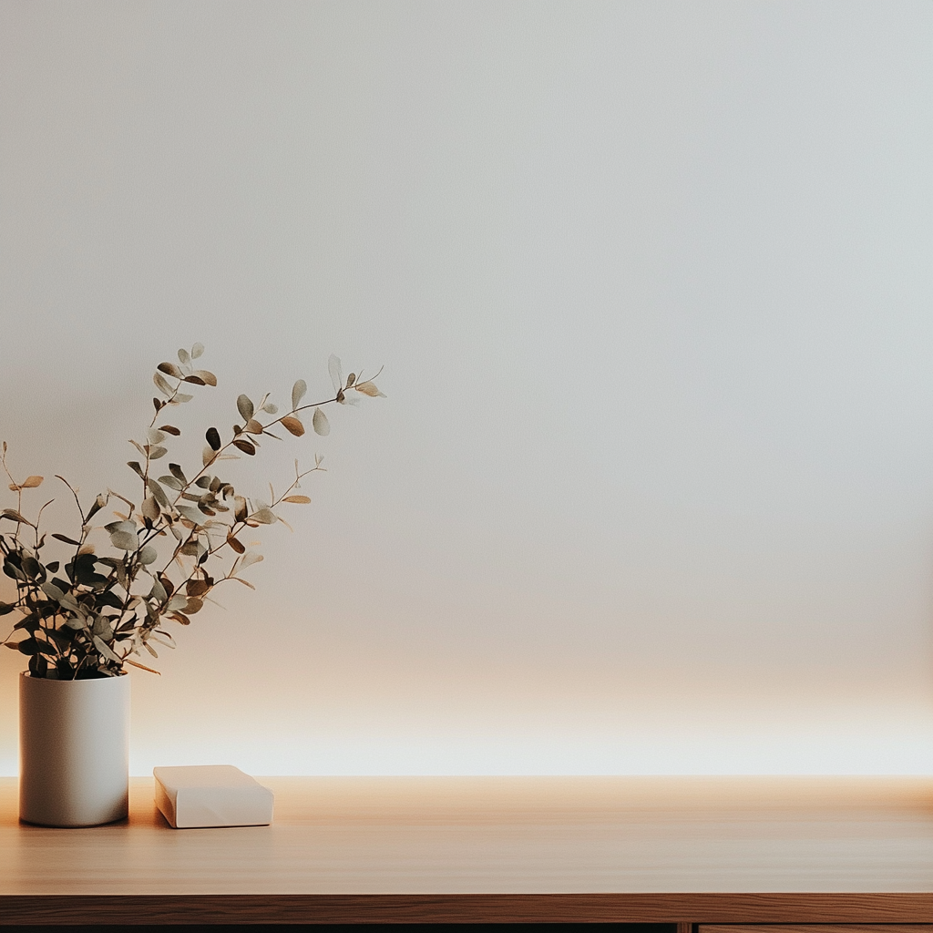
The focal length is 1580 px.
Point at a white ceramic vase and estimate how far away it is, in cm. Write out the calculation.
Pixel: (74, 751)
Edges: (72, 825), (76, 681)
Size in pixels = sqrt((76 - 72)^2 + (825 - 681)^2) = 144 px
Actual size: about 16.5 cm
Distance = focal length * actual size / size in pixels = 1580 * 16.5 / 144 = 181.0 cm
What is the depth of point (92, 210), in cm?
201.8
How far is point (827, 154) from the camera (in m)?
2.096
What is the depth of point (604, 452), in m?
2.072
